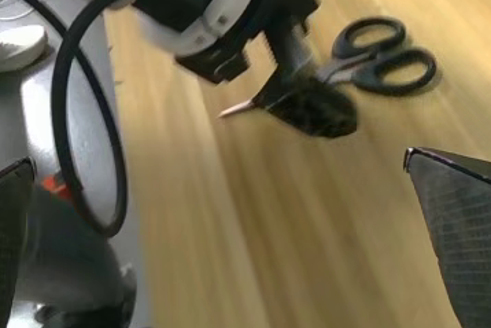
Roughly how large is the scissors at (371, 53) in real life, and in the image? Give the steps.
Real size ≈ 6.2 cm
Edges: (334, 46), (436, 66)
Size in the image = √((436 − 334)² + (66 − 46)²) = 104 px
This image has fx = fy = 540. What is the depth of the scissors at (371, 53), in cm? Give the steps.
Depth = focal length × real size ÷ size in the image = 540 × 6.2 ÷ 104 = 32.2 cm
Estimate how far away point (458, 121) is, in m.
0.305
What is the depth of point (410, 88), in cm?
31.8
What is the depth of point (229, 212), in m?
0.291
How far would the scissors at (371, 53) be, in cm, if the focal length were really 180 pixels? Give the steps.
Depth = focal length × real size ÷ size in the image = 180 × 6.2 ÷ 104 = 10.7 cm
